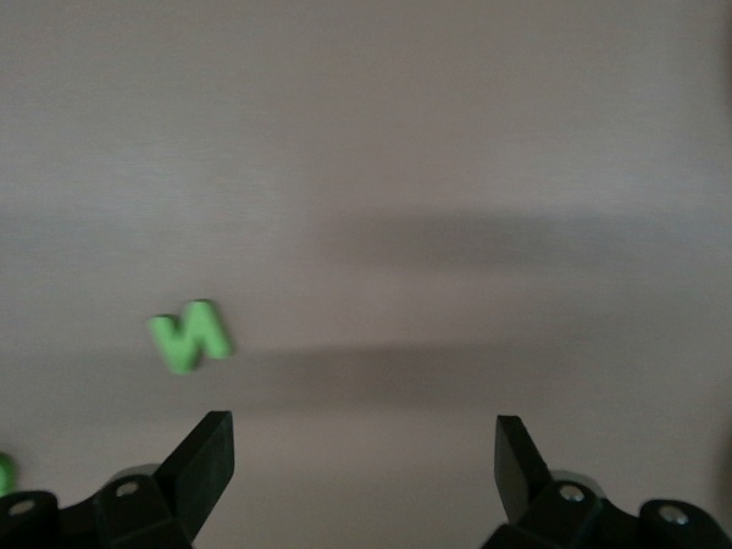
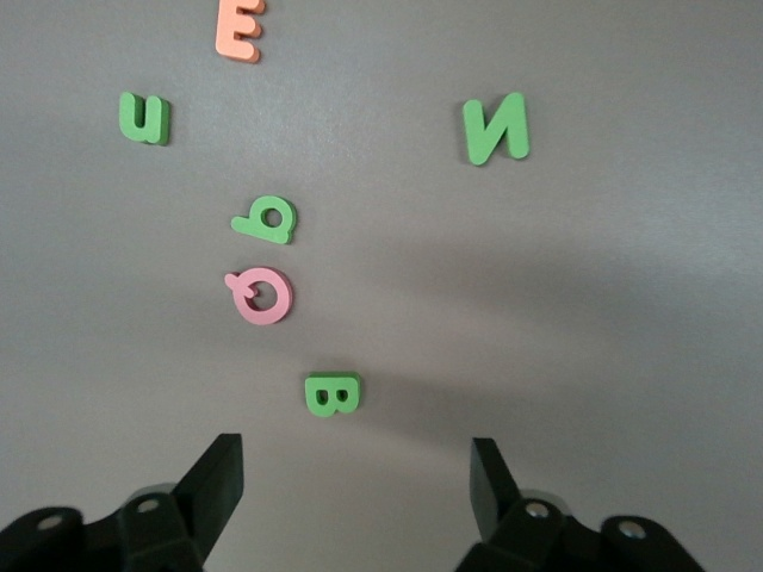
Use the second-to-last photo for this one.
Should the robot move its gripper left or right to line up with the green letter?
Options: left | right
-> left
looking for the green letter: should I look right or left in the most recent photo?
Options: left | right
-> right
